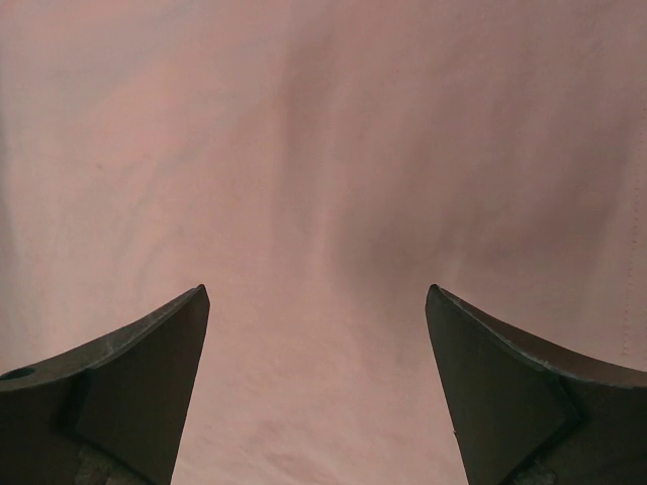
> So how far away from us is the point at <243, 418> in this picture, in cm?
24.7 cm.
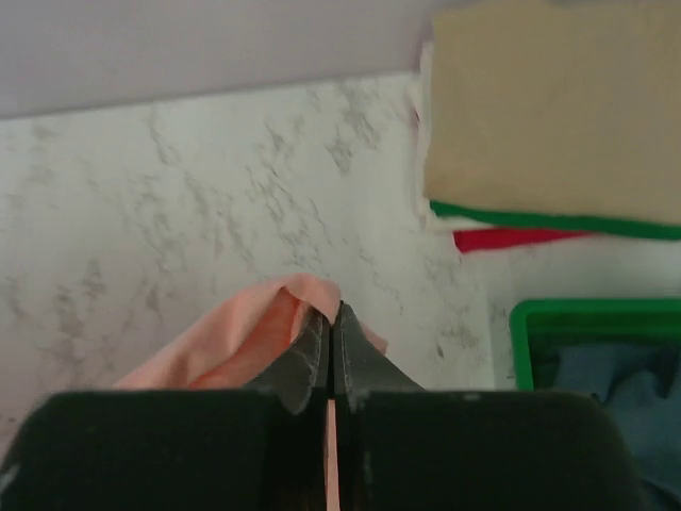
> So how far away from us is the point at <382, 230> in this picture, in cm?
45.5 cm.
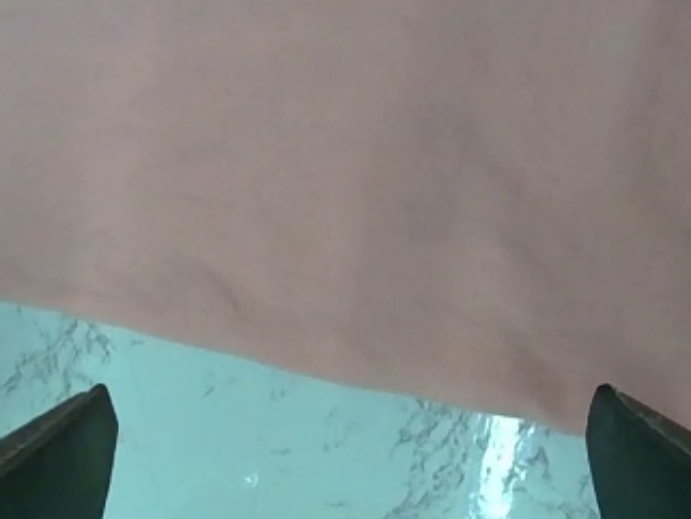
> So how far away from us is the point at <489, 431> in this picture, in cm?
23.4 cm.
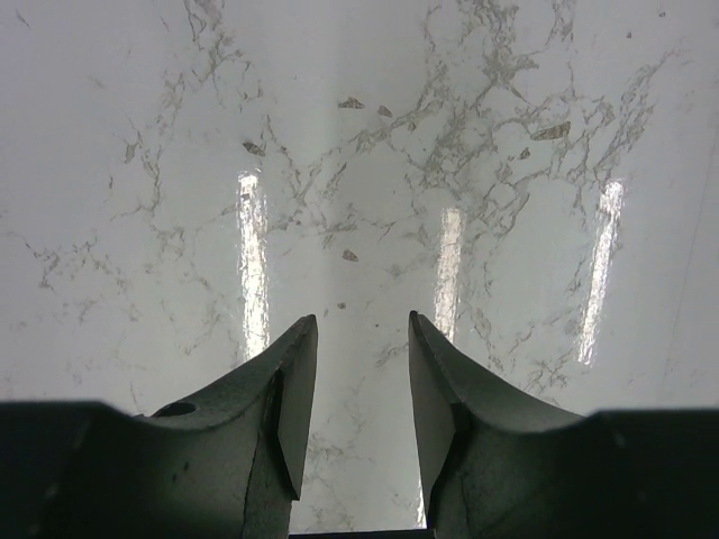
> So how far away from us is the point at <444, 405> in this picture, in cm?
8.0 cm.
